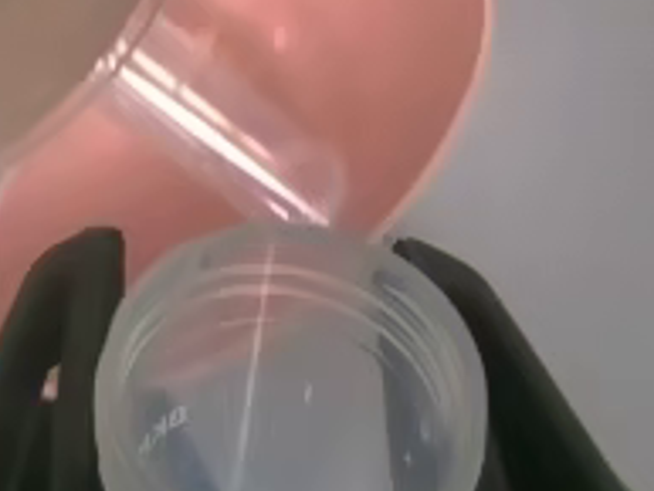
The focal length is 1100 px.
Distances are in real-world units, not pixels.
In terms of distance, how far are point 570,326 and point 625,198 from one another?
6.8cm

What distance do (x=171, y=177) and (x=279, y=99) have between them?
0.039 m

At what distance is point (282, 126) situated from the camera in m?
0.324

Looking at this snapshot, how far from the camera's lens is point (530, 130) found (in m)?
0.392

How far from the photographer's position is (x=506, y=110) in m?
0.397

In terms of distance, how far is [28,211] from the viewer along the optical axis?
0.975 ft

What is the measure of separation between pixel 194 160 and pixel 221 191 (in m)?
0.015

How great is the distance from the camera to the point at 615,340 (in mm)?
407

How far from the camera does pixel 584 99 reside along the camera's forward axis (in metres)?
0.366

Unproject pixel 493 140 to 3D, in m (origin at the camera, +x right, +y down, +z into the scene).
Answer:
(0.057, -0.037, 0.410)

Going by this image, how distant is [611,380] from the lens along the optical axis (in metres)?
0.419

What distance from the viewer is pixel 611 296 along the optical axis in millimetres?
398

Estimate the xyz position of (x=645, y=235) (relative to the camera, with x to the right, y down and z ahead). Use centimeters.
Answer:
(10.0, -0.2, 37.1)

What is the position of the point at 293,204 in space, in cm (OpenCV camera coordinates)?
(-1.1, -1.2, 32.7)

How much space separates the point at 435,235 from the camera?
46.6 cm
